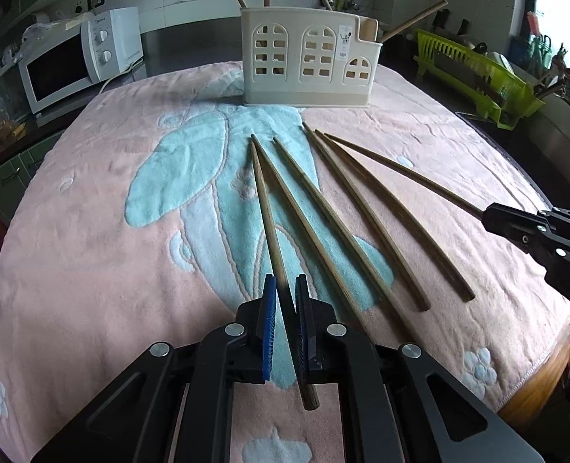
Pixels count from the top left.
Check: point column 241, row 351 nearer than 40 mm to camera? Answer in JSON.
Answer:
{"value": false}
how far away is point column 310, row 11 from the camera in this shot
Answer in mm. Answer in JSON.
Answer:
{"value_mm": 199}
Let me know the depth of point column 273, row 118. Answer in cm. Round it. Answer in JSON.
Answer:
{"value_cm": 28}
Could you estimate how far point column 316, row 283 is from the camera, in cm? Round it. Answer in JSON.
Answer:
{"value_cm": 16}
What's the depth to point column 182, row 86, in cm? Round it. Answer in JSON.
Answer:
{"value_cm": 37}
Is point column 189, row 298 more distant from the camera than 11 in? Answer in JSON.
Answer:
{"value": false}
